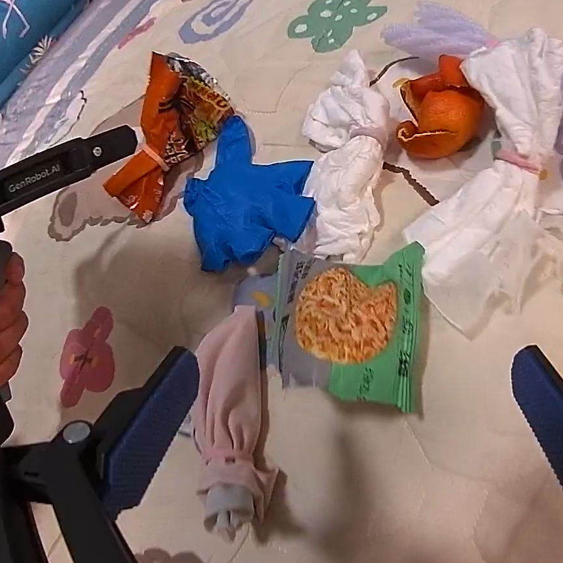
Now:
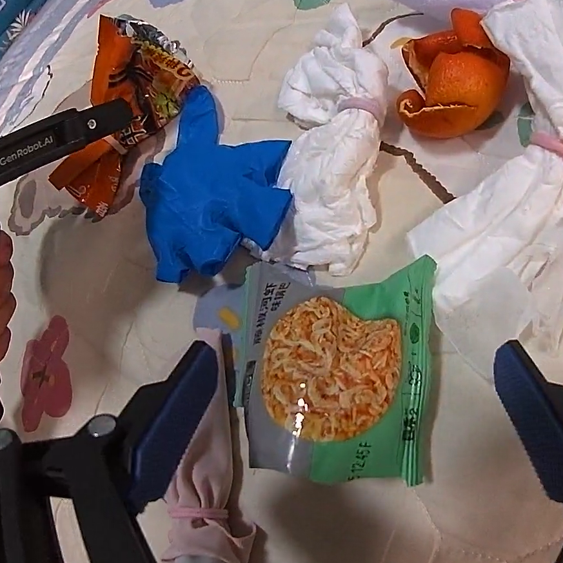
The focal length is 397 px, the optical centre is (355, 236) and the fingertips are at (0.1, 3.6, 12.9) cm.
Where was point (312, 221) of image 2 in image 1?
[330, 221]
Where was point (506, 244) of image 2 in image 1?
[478, 233]
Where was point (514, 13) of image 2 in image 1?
[485, 58]
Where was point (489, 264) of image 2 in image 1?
[465, 248]
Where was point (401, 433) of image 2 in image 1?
[397, 368]
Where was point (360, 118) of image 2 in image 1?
[367, 143]
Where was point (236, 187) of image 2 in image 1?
[270, 195]
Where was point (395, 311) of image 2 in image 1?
[392, 276]
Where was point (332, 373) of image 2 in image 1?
[347, 315]
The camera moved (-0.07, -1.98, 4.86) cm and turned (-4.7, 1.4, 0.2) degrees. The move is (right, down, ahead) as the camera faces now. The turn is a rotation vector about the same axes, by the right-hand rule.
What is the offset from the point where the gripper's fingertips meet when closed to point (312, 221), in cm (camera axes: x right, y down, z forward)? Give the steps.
Match in image 1: (330, 221)
Lens distortion: small
With the camera's turn undone = (330, 221) rotated by (4.7, -1.4, -0.2) degrees = (320, 188)
Parallax in y = 188 − 221 = -33 px
Pixels from centre = 188 − 236 = -48 px
Depth = (focal length × move down − pixels from centre × move ahead) ÷ parallax = (397 × (-1.98) − (-48) × 4.86) ÷ (-33) = (-786.06 − (-233.28)) ÷ (-33) = -552.78 ÷ (-33) = 16.8 cm
Right of the camera = (x − centre x) × depth ÷ focal length = (312 − 355) × 16.8 ÷ 397 = -1.8 cm
Down from the camera = (y − centre y) × depth ÷ focal length = (221 − 236) × 16.8 ÷ 397 = -0.6 cm
Offset = (right, down, depth) − fingertips = (-1.8, -0.6, 16.8) − (0.1, 3.6, 12.9) = (-1.9, -4.2, 3.9) cm
Is that point where the fingertips would close? no
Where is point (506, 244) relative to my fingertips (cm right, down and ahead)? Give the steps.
Match in image 1: (478, 233)
Lens distortion: small
With the camera's turn undone = (478, 233) rotated by (4.7, -1.4, -0.2) degrees = (468, 200)
Parallax in y = 200 − 244 = -44 px
Pixels from centre = 200 − 236 = -36 px
Depth = (focal length × move down − pixels from centre × move ahead) ÷ parallax = (397 × (-1.98) − (-36) × 4.86) ÷ (-44) = (-786.06 − (-174.96)) ÷ (-44) = -611.1 ÷ (-44) = 13.9 cm
Right of the camera ≈ 5.6 cm
Down from the camera ≈ 0.3 cm
Offset = (right, down, depth) − fingertips = (5.6, 0.3, 13.9) − (0.1, 3.6, 12.9) = (5.5, -3.3, 1.0) cm
Is that point where the fingertips would close? no
